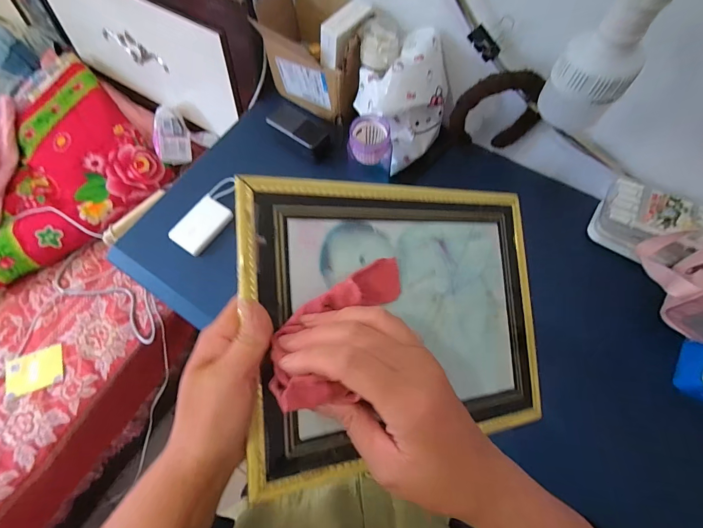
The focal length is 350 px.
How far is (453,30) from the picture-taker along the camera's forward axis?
57.5cm

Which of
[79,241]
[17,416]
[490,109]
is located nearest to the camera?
[490,109]

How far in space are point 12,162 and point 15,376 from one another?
66.5 cm

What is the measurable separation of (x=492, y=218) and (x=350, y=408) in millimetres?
213

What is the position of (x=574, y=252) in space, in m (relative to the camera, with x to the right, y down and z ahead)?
(0.449, -0.024, 0.701)

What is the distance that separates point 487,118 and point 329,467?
67.6cm

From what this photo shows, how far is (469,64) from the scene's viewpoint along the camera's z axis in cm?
58.7

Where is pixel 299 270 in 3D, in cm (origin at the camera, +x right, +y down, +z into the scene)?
(-3.6, 0.5, 24.0)

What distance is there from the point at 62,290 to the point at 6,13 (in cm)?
146.9

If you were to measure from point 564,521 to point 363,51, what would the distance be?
66.2 centimetres

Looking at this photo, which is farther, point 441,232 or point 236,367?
point 441,232

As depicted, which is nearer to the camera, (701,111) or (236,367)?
(236,367)

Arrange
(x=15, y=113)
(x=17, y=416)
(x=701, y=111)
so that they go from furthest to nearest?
(x=15, y=113)
(x=17, y=416)
(x=701, y=111)

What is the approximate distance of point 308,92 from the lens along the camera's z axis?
2.430 feet

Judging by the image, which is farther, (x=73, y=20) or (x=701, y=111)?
(x=73, y=20)

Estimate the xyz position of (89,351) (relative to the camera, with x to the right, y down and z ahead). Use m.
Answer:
(-0.666, 0.224, 0.887)

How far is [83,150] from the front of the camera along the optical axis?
40.30 inches

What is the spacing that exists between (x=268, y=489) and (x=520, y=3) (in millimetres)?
670

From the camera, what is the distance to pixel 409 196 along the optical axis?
0.306 metres

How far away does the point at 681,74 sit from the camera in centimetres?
47.0

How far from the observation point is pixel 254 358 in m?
0.206

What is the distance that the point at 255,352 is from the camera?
20.5cm

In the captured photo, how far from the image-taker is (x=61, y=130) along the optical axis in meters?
1.056
